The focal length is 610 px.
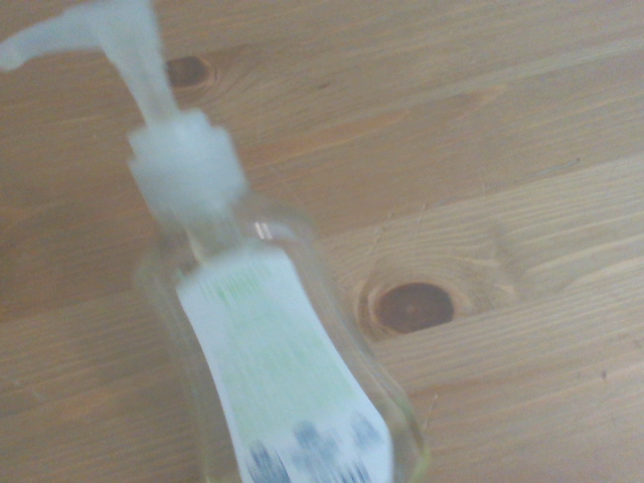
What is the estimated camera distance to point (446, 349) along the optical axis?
24.4 centimetres

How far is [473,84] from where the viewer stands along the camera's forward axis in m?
0.268

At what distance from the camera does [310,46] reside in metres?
0.269

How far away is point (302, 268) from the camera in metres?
0.247

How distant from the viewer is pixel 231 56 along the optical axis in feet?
0.874

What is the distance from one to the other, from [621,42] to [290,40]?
5.83 inches

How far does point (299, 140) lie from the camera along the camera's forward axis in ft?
0.853

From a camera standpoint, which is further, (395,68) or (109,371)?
(395,68)

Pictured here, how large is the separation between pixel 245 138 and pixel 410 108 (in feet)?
0.238

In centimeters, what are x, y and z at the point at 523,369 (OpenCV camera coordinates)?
(8.1, 4.8, 24.4)

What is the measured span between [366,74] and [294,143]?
1.77 inches

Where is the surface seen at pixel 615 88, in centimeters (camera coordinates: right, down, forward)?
(13.0, -7.1, 27.0)

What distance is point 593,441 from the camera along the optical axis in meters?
0.239

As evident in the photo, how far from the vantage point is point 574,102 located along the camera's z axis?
268mm

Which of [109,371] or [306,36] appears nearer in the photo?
[109,371]

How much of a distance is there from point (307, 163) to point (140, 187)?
7.0 cm

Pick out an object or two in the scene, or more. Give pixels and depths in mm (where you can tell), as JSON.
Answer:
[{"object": "planks", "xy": [522, 151], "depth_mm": 263}, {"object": "sanitizer", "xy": [272, 371]}, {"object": "dark knot", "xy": [415, 306], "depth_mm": 247}]
